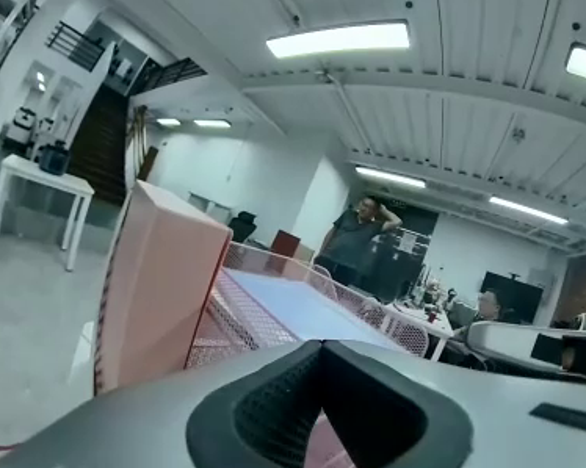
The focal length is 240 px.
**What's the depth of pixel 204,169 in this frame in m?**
About 4.83 m

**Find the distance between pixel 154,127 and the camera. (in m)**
About 6.12 m

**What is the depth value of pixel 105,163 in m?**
About 4.22 m

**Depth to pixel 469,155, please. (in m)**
About 2.61 m

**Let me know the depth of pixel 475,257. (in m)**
About 3.83 m

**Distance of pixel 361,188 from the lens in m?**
About 4.70 m

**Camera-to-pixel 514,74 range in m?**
About 1.19 m

